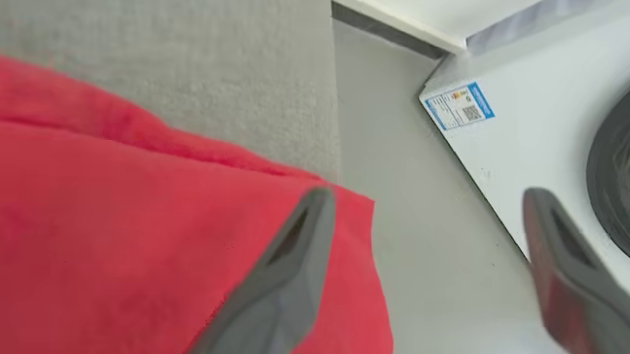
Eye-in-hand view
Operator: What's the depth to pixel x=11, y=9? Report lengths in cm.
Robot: 17.1 centimeters
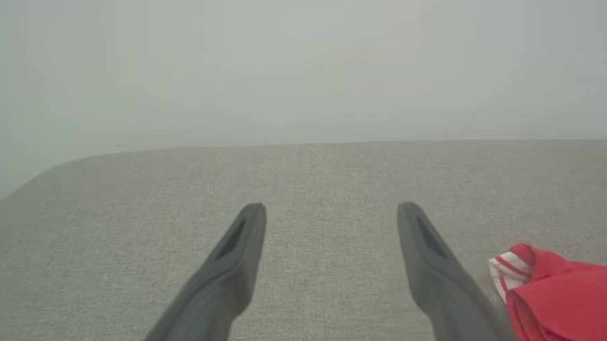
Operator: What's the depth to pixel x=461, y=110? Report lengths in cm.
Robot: 63.3 centimeters
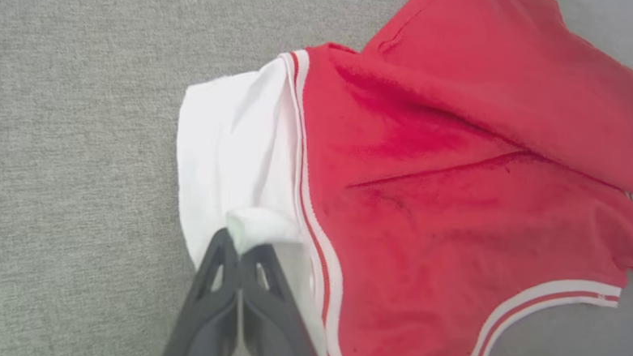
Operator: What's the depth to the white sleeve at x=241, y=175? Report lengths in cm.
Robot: 17.5 centimeters
